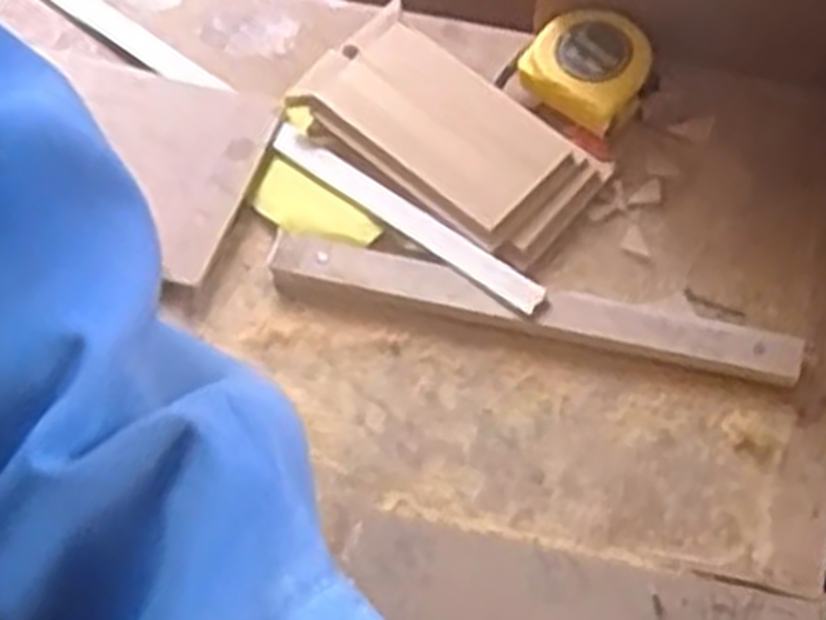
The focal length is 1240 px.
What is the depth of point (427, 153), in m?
0.549
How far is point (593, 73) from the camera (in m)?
0.571
